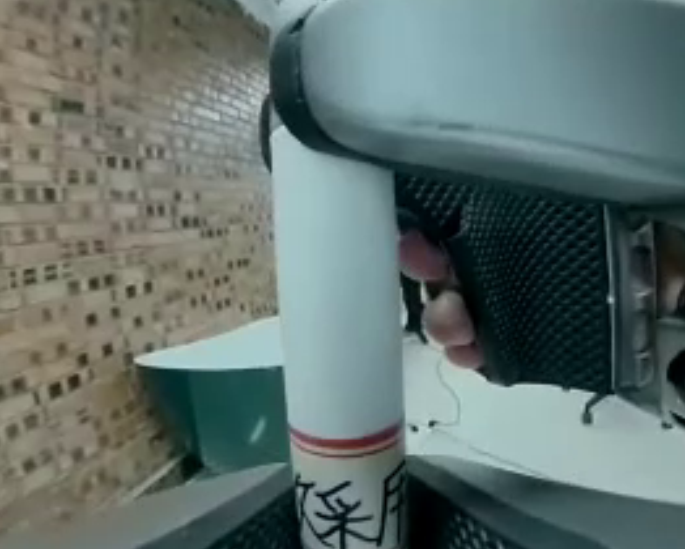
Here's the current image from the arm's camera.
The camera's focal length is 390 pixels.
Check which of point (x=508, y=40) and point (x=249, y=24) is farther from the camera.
point (x=249, y=24)
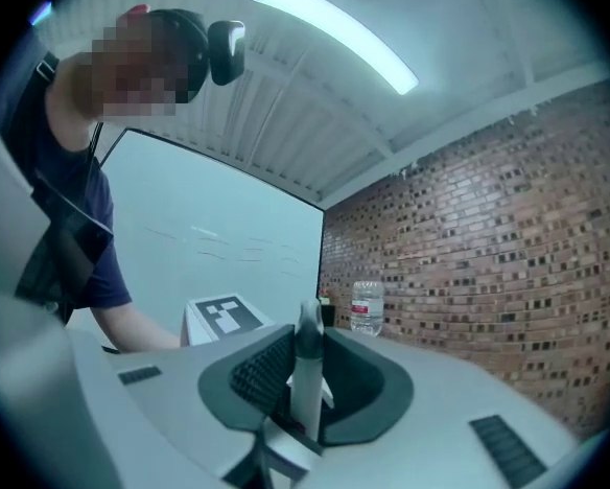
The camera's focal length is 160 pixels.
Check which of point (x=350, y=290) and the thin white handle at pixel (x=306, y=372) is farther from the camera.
point (x=350, y=290)
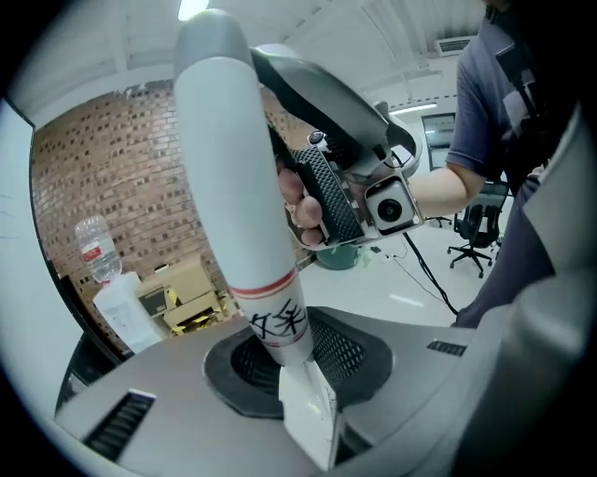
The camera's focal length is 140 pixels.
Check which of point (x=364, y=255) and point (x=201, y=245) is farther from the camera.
point (x=364, y=255)
